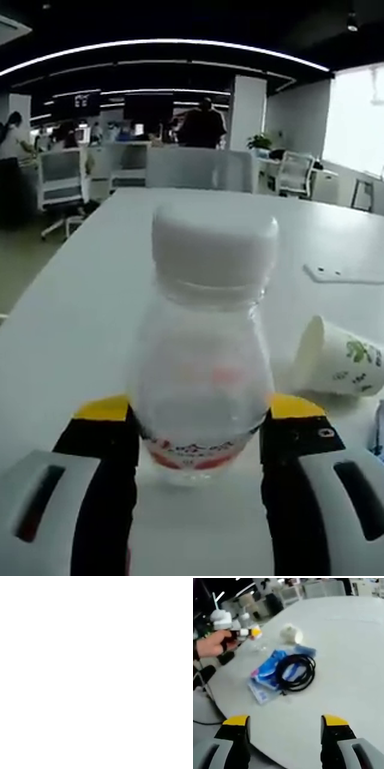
(1) Is the cup near (291, 634) located more distant from the camera compared to the packet near (262, 678)? Write 1 for yes and 0 for no.
Solution: 1
(2) Give an estimate of the distance between the packet near (262, 678) and the round white table near (368, 650).
Solution: 0.31 m
(3) Please tell me whether pixel (284, 736) or the round white table near (368, 650) is farther from the camera.
Solution: the round white table near (368, 650)
(4) Pixel (305, 580) is how far from the camera?
Solution: 2.44 m
(5) Compute the depth of pixel (252, 595) in camera coordinates.
Solution: 3.40 m
(6) Can you estimate how far the cup near (291, 634) is from pixel (284, 736)?
Solution: 0.31 m
